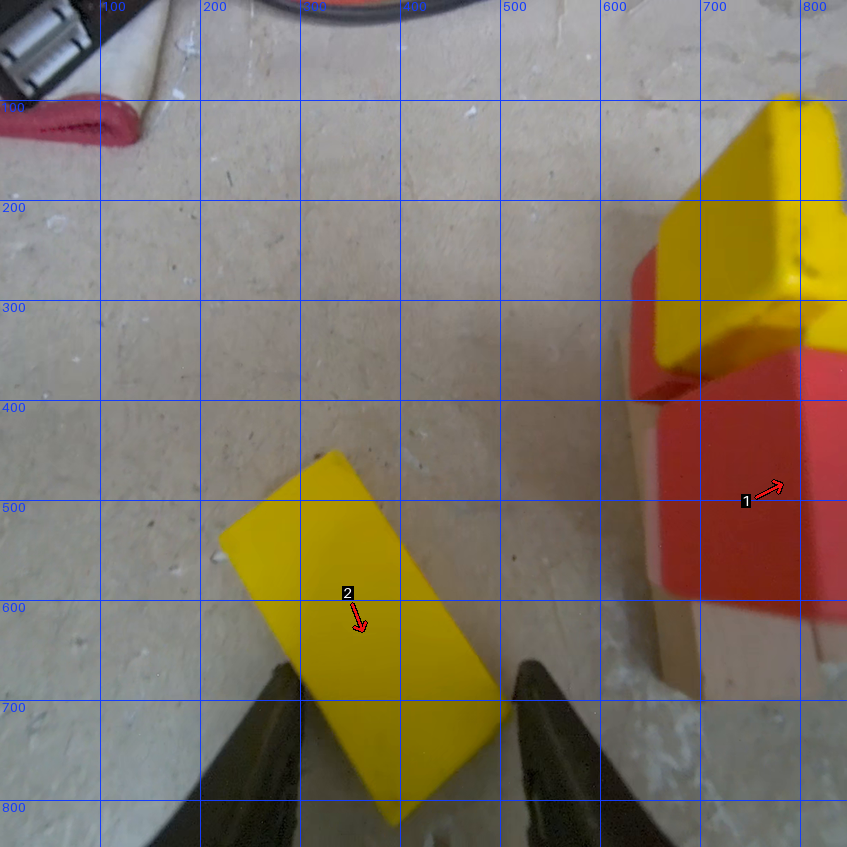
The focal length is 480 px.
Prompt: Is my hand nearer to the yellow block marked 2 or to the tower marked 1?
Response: yellow block

